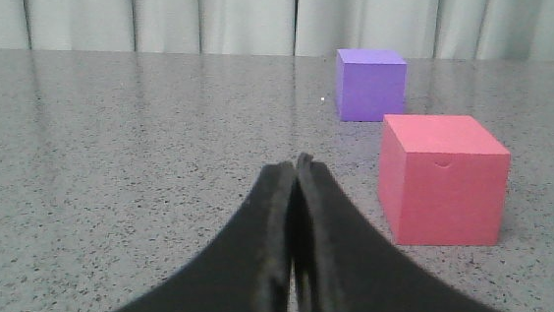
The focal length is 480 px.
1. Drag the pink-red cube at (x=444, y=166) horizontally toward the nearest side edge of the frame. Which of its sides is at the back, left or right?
Left
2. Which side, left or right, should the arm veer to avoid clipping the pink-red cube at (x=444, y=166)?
Left
